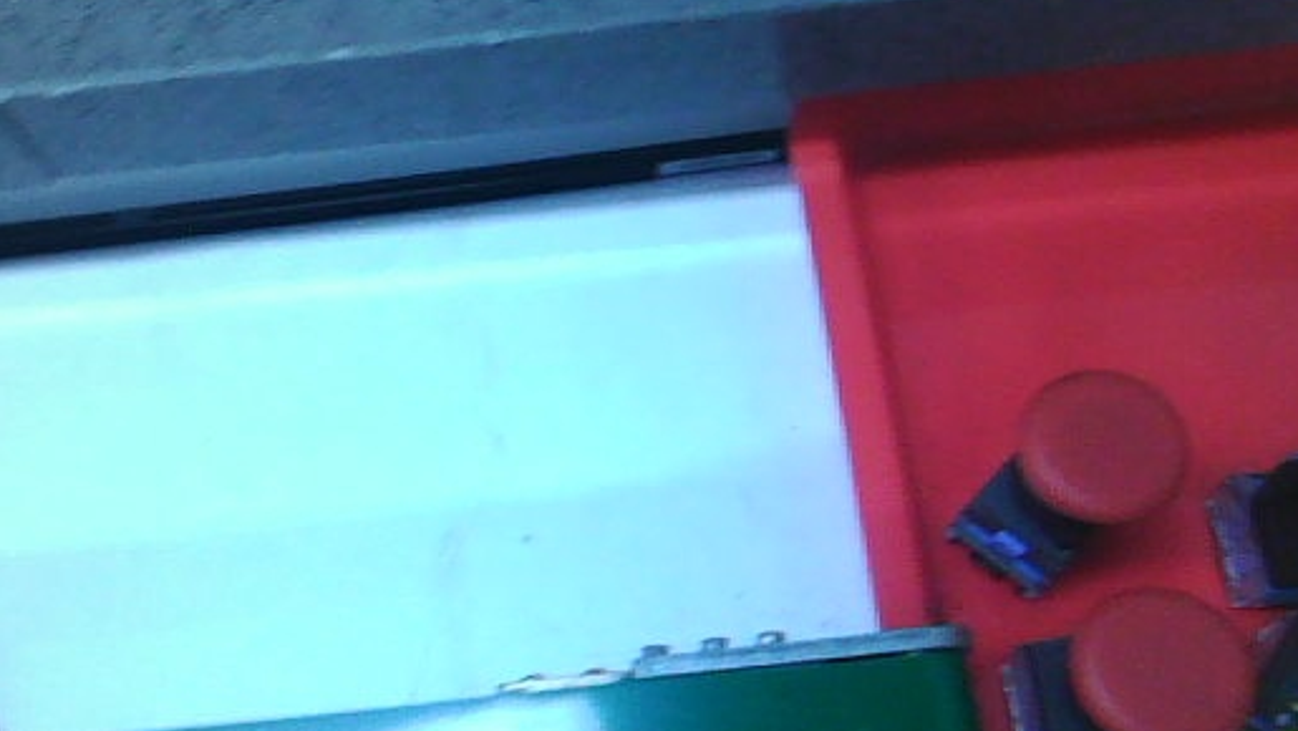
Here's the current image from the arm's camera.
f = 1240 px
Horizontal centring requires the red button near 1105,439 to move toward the left.
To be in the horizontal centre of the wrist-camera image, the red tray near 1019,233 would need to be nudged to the left.
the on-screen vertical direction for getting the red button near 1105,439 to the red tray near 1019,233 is up
